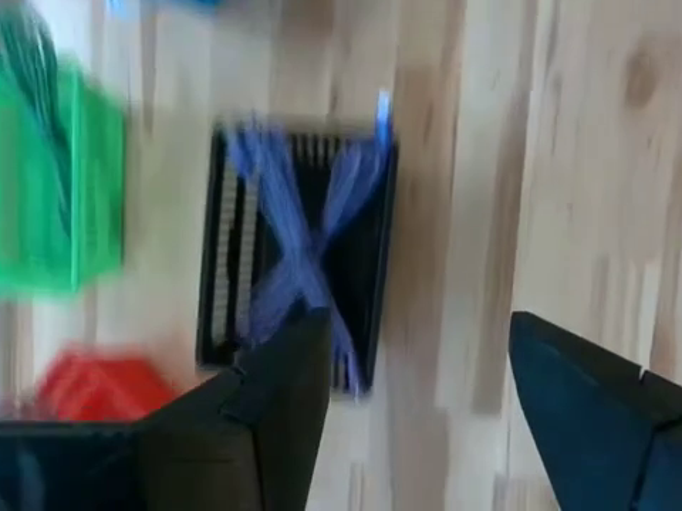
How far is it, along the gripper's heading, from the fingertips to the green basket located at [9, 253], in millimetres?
approximately 238 millimetres

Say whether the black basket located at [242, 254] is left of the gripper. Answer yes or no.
yes

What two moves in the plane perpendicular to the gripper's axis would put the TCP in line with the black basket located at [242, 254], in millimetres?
102 millimetres to the left, 45 millimetres down

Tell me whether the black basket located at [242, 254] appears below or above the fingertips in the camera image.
above

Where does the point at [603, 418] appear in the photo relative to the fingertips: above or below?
below

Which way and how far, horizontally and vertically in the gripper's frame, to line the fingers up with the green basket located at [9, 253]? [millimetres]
301 millimetres to the left, 61 millimetres down

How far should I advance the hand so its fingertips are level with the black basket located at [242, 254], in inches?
approximately 7.5 inches

